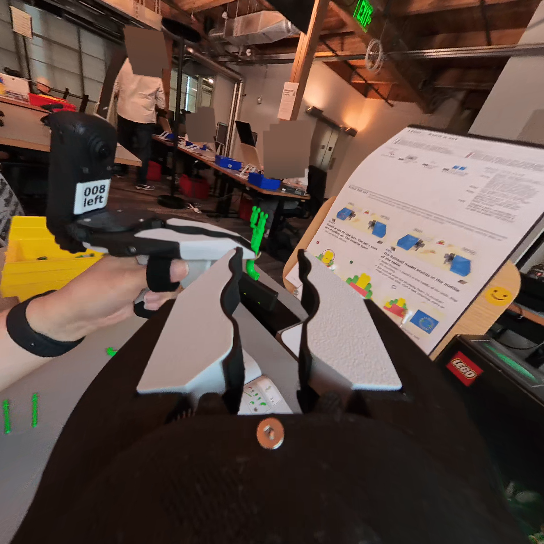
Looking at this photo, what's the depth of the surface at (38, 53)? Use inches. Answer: 187
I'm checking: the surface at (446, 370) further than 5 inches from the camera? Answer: yes
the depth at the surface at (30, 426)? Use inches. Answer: 12
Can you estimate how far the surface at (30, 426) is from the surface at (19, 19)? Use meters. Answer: 6.92
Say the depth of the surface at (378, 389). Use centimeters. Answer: 6
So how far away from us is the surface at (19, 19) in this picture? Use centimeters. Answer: 391
